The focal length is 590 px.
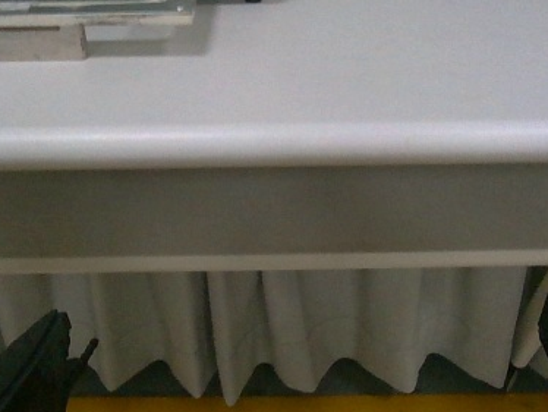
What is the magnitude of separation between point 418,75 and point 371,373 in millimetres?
715

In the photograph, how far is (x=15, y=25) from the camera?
39.5cm

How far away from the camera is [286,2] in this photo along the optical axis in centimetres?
58.5

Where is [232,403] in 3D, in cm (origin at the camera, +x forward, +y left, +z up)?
(98.3, 7.1, -33.0)

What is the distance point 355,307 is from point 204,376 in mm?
274

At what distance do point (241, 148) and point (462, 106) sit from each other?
0.509ft

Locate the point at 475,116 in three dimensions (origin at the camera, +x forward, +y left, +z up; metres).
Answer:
(0.367, -0.124, 0.056)

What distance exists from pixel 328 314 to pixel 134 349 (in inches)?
12.73

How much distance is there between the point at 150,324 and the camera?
37.35 inches

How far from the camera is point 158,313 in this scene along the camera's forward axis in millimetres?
930

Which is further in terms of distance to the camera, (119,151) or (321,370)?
(321,370)

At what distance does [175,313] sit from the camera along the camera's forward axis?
89.7cm

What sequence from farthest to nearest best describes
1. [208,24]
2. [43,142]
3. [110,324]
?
[110,324] > [208,24] > [43,142]

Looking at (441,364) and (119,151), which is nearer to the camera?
(119,151)

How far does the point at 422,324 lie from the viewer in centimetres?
98.9

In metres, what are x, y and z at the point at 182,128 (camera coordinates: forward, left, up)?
(0.330, 0.053, 0.045)

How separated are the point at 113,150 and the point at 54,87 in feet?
0.320

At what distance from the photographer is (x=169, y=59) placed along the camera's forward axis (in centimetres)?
43.3

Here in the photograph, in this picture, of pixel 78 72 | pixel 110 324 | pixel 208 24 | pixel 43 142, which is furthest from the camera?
pixel 110 324

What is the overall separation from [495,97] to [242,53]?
18.8 cm

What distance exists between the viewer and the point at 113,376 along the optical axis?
950 millimetres

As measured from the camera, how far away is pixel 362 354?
1.002 meters
